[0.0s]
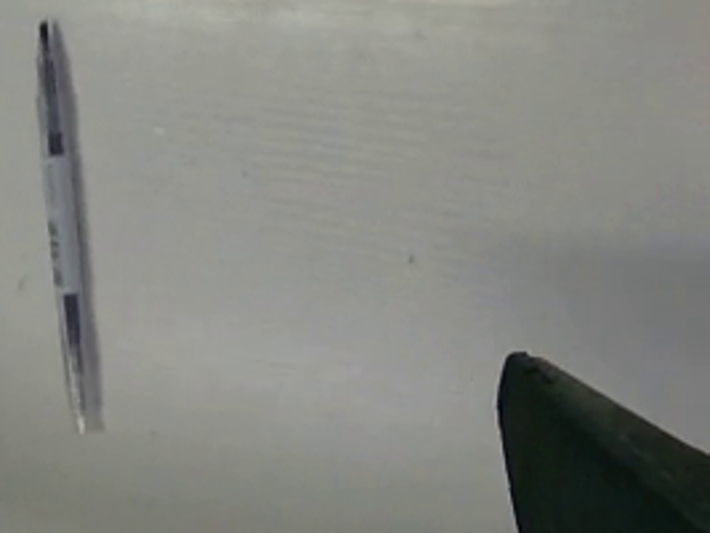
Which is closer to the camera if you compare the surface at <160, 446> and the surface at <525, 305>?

surface at <525, 305>

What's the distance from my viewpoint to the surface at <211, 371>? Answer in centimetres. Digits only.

35.4

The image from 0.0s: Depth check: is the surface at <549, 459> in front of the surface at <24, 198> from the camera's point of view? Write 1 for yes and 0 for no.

1

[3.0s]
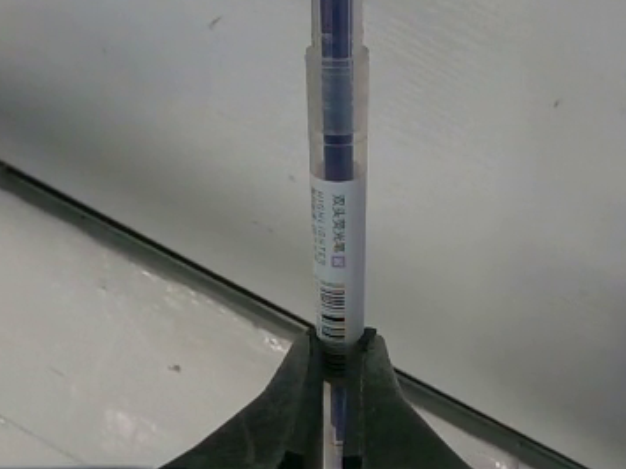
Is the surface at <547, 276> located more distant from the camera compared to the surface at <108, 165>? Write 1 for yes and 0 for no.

0

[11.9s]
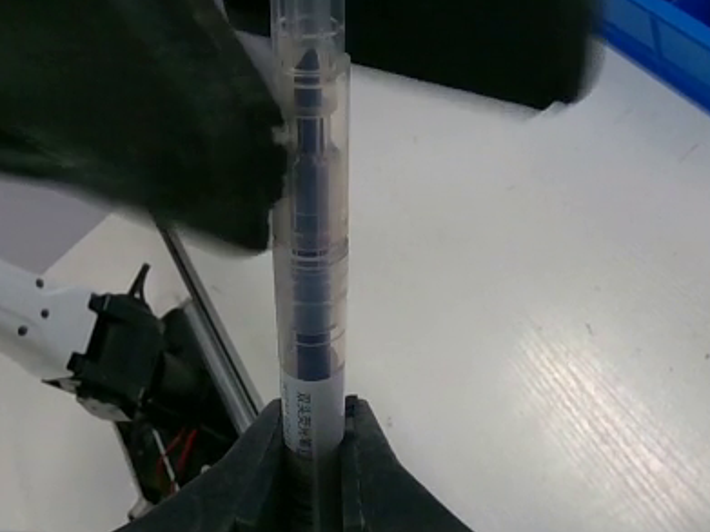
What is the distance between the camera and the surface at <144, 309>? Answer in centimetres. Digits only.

55.5

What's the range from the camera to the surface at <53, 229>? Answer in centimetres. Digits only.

80.0

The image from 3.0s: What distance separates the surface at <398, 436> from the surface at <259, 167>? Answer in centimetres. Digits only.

23.4

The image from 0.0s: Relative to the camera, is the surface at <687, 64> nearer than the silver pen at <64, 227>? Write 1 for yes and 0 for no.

1

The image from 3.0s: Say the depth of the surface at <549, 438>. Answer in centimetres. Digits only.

29.8

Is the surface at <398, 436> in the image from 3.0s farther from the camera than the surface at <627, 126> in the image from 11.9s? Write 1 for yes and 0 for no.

0

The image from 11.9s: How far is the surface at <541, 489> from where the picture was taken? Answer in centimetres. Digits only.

45.5

